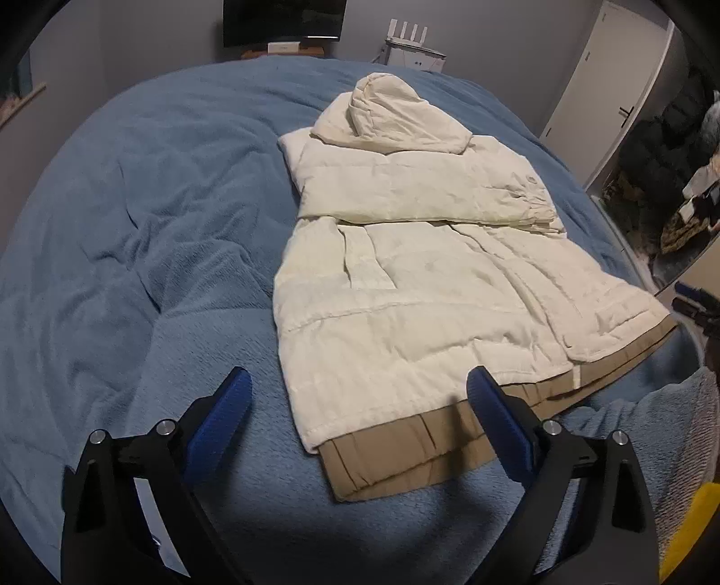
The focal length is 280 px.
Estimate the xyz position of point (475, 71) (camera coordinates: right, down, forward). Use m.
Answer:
(0.854, -1.693, 1.447)

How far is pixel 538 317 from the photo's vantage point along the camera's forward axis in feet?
0.672

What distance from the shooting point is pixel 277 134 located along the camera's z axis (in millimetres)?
464

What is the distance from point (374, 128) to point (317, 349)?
43.1 cm

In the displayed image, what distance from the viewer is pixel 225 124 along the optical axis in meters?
0.444

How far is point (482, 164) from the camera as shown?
0.439 meters

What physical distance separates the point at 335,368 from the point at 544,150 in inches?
35.78

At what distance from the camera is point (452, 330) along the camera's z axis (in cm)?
15.0

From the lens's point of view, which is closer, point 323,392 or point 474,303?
point 323,392

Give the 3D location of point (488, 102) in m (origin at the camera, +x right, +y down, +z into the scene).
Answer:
(0.457, -0.695, 0.745)

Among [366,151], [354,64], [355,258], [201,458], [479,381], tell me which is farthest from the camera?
[354,64]

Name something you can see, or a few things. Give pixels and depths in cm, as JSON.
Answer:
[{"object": "blue bed", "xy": [135, 216], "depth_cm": 31.2}]

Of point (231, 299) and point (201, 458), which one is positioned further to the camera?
point (231, 299)

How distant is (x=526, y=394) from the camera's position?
15.3 centimetres

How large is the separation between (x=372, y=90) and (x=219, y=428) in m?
0.568

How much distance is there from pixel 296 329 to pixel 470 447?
0.111m

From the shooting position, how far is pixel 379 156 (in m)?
0.394

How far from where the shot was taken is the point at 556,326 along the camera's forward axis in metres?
0.203
